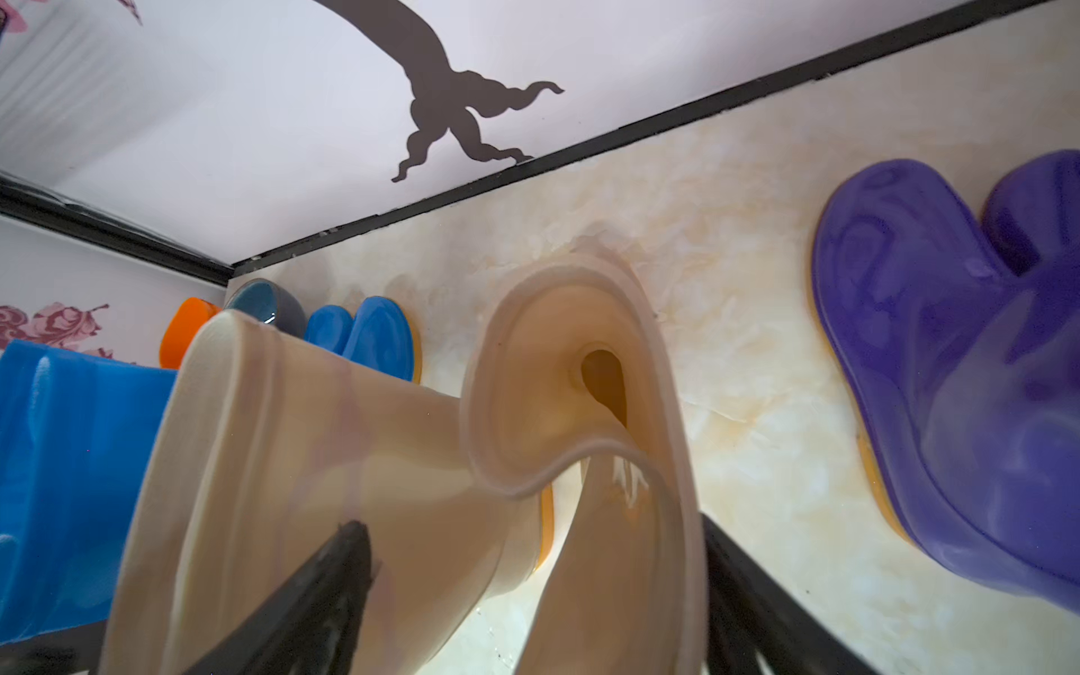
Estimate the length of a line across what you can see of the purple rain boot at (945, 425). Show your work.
True size ≈ 21.3 cm
Endpoints: (945, 183), (945, 566)
Size in the image = 566 - 183 = 383 px
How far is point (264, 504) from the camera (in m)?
0.140
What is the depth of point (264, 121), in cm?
43.5
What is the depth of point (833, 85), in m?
0.331
